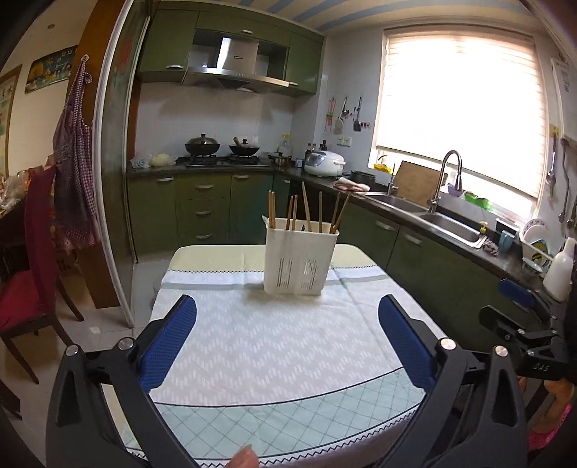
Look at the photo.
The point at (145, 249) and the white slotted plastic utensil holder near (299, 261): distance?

Roughly 170.3 cm

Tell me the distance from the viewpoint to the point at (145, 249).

Roughly 162.3 cm

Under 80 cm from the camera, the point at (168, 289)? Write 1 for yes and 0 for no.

1

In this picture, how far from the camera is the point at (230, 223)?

Roughly 195.0 cm

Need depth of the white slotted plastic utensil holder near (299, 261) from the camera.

Roughly 44.9 cm

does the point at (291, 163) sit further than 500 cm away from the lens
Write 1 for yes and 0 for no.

0

